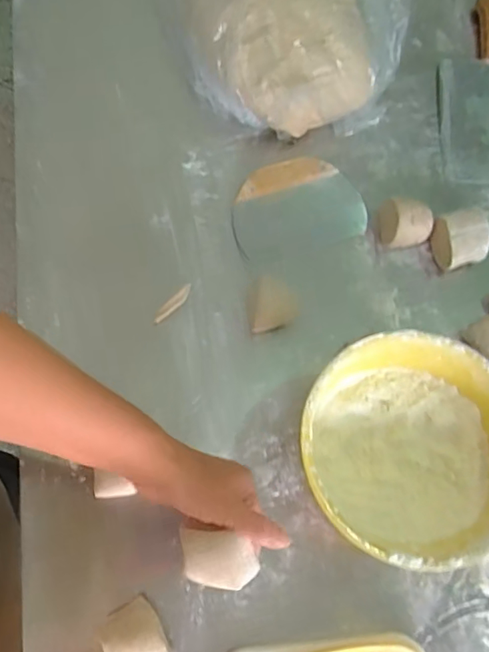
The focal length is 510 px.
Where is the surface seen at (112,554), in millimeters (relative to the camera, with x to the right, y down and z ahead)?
(-134, 232, 489)

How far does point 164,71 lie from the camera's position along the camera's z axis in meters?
0.728

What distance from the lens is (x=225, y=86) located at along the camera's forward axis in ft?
2.113

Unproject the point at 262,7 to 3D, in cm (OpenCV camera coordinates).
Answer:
(1.6, -34.7, 61.3)

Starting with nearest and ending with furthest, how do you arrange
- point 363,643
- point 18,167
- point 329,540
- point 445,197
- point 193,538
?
point 193,538
point 363,643
point 329,540
point 18,167
point 445,197

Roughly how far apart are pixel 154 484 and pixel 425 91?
61.2 centimetres

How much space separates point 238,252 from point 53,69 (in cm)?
38.5

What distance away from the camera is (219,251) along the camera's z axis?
60.3cm

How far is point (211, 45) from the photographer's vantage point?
64.1 centimetres

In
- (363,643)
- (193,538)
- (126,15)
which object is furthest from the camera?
(126,15)

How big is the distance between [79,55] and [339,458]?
64.5cm

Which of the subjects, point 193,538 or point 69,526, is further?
point 69,526

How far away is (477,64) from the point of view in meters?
0.731

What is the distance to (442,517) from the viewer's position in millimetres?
496

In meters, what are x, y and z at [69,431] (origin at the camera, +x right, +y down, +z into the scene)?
(-0.124, 0.075, 0.348)

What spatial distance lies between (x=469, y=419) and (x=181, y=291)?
1.072 ft

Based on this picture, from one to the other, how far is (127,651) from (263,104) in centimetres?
59.3

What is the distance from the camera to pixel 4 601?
1.695 ft

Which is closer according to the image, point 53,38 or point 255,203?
point 255,203

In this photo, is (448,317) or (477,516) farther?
(448,317)

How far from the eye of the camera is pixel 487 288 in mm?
634

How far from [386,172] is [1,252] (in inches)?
42.62

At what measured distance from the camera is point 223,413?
54.5cm
